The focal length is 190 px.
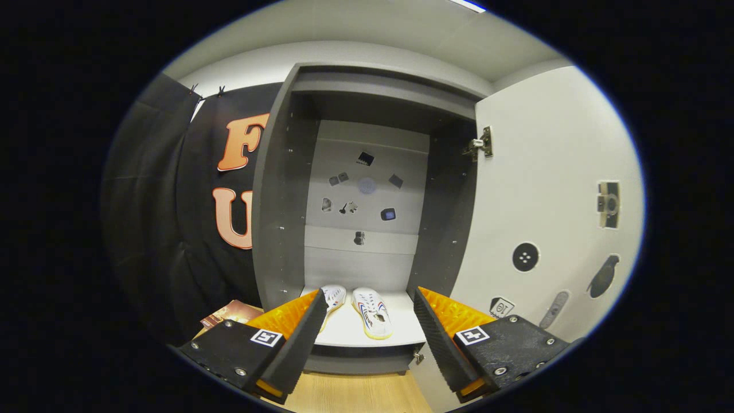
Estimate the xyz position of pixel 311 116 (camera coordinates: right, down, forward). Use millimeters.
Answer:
(-145, -266, 377)

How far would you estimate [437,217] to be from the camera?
450mm

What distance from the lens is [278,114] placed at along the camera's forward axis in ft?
0.686

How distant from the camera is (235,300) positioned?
552 mm

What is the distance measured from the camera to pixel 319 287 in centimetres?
55.0

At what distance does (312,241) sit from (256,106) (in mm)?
697

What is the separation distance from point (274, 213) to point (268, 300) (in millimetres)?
166

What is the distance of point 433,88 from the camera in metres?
0.254

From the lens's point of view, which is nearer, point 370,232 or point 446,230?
point 446,230

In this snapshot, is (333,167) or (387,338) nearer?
(387,338)

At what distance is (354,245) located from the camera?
0.547 meters

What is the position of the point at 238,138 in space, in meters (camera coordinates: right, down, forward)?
(-0.544, -0.353, 0.566)

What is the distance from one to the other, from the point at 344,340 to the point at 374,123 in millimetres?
645

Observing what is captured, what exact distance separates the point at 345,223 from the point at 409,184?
9.20 inches

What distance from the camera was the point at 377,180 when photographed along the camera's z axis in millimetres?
540

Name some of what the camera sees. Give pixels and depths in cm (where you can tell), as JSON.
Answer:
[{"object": "door", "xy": [545, 218]}, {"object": "hinge", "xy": [480, 144], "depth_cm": 25.5}]

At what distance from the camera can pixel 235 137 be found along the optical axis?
56.4 cm

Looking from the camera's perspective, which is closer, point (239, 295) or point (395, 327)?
point (395, 327)
